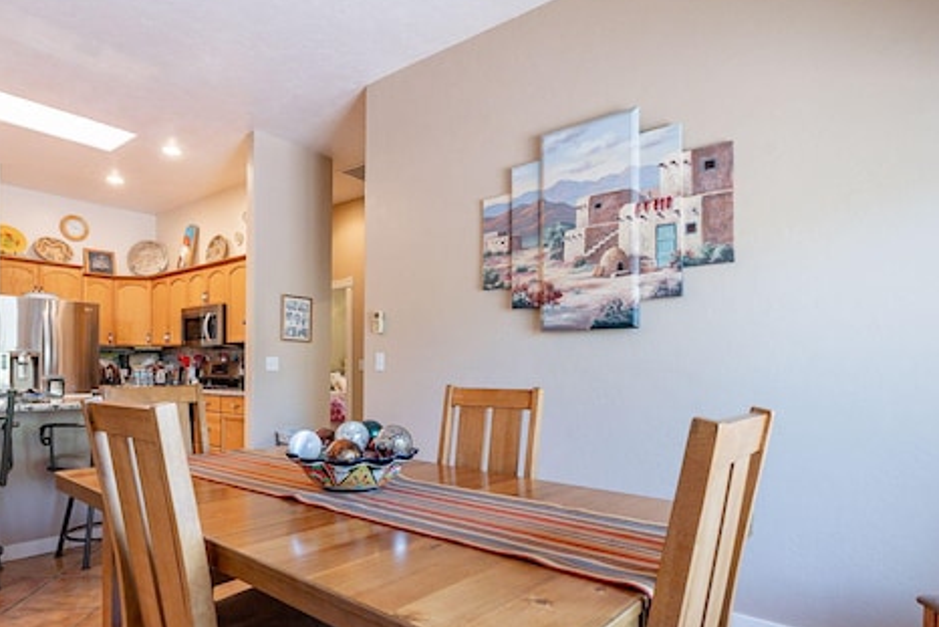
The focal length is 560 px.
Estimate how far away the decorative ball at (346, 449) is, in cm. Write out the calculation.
Edge pixels: (325, 453), (364, 453)
Real size ≈ 10.2 cm
Apparent size = 364 − 325 = 39 px
Depth = focal length × real size / apparent size = 560 × 10.2 / 39 = 146.5 cm
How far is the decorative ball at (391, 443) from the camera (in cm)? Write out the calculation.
Edge pixels: (373, 441), (413, 441)
Real size ≈ 11.1 cm
Apparent size = 413 − 373 = 40 px
Depth = focal length × real size / apparent size = 560 × 11.1 / 40 = 155.4 cm
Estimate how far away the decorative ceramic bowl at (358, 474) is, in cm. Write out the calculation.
Edge pixels: (293, 461), (409, 459)
Real size ≈ 30.5 cm
Apparent size = √((409 − 293)² + (461 − 459)²) = 116 px
Depth = focal length × real size / apparent size = 560 × 30.5 / 116 = 147.2 cm
